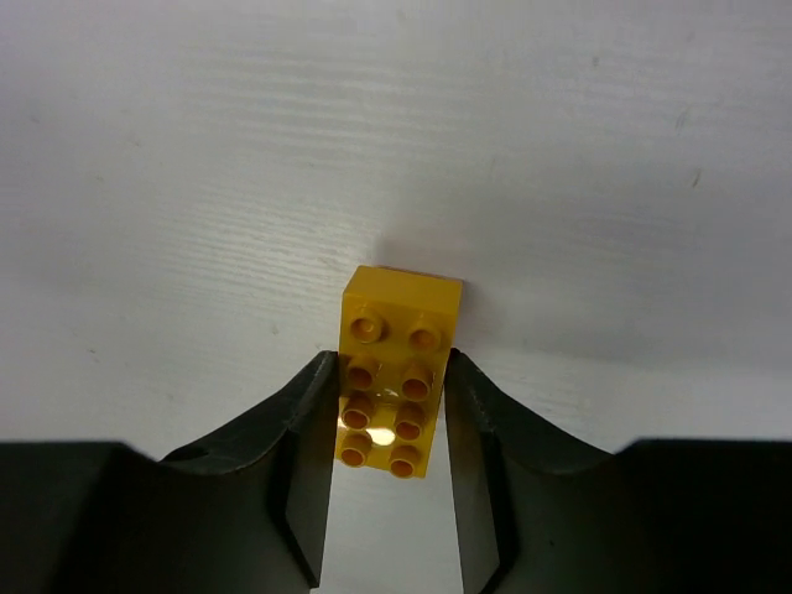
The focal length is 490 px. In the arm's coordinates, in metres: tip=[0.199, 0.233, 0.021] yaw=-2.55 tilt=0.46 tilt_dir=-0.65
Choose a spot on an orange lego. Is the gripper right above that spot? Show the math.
Orange lego: at (400, 314)
Where the gripper would land: (391, 363)
Error right in the image ≈ 0.004 m
Error up in the image ≈ 0.022 m
Image right, in the arm's axes = (cos(yaw), sin(yaw)) = (cos(-2.55), sin(-2.55)) = (-0.830, -0.558)
Image up, in the arm's axes = (-sin(yaw), cos(yaw)) = (0.558, -0.830)
Move = error right × image right + error up × image up = 0.004 × (-0.830, -0.558) + 0.022 × (0.558, -0.830) = (0.009, -0.020) m
Target = tip + move = (0.199, 0.233) + (0.009, -0.020) = (0.208, 0.213) m
Length of the move = √(0.009² + (-0.020)²) = 0.022 m
Lined up (within 0.02 m)? 0.022 ≥ 0.02, so no
